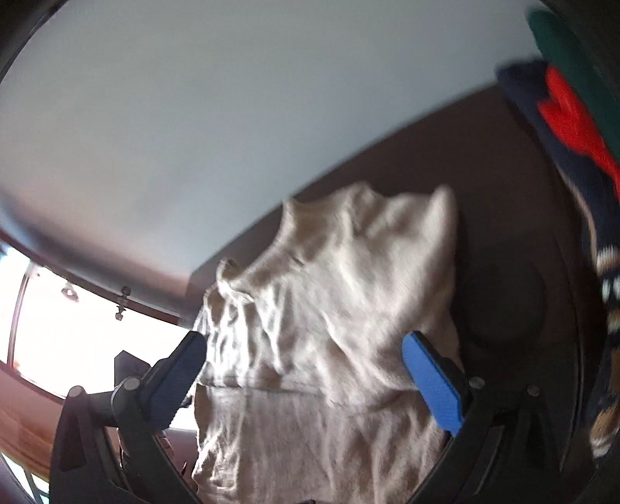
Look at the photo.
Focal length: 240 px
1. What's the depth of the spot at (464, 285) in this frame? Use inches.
6.7 inches.
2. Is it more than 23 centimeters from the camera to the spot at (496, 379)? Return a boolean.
False
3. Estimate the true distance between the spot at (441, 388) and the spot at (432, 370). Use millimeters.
11 millimeters.
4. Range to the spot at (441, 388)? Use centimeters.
7.3 centimeters.
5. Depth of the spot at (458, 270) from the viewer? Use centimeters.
17.9 centimeters.
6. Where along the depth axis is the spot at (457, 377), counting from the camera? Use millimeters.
69 millimeters.
